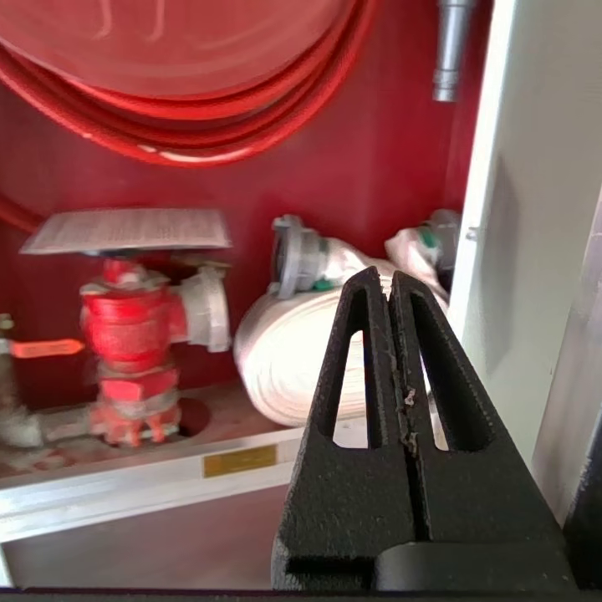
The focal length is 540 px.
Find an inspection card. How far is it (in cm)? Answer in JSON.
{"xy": [127, 230], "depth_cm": 57.0}
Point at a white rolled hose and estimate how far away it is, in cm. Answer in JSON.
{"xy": [284, 351], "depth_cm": 68.2}
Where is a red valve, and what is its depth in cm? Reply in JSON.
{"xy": [130, 329], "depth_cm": 60.9}
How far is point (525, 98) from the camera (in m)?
0.565
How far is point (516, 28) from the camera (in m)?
0.558
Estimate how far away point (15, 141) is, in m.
0.597
